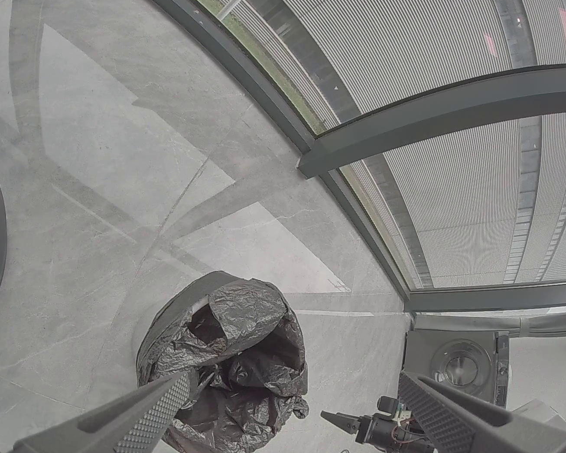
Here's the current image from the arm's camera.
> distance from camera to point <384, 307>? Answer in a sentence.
From the lens, point <384, 307> is about 125.9 centimeters away.
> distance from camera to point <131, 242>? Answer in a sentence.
From the lens, point <131, 242> is about 38.1 centimeters away.
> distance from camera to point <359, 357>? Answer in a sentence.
From the lens, point <359, 357> is about 93.5 centimeters away.
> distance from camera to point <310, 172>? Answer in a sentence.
From the lens, point <310, 172> is about 83.0 centimeters away.
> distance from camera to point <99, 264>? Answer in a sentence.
From the lens, point <99, 264> is about 32.8 centimeters away.
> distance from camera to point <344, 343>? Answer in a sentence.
From the lens, point <344, 343> is about 85.7 centimeters away.
